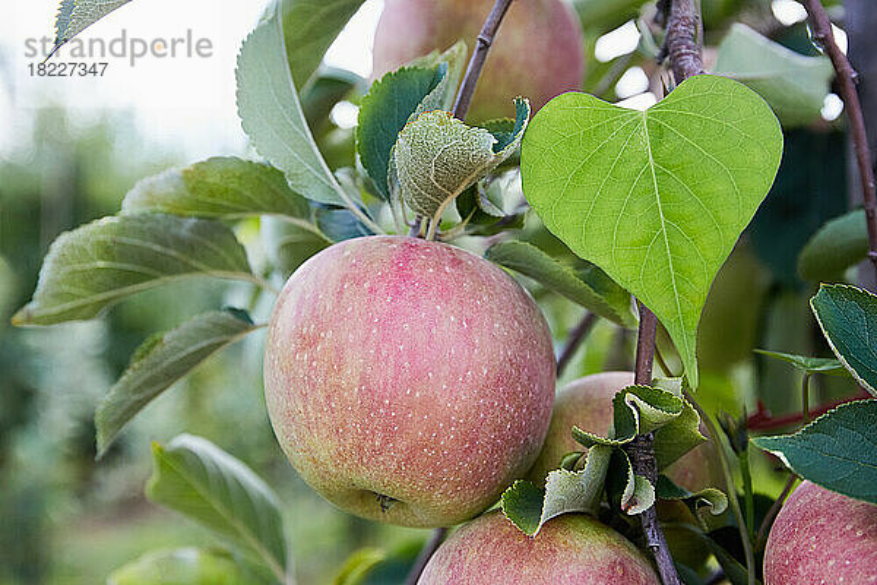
From the camera, how far is the small apple at 408,378, in mm? Number only.
352

I'd like to know the width of the green leaf at 654,189. Measure in mm. Number only.
76

the small apple at 408,378 broader than 34 mm
Yes or no?
Yes.

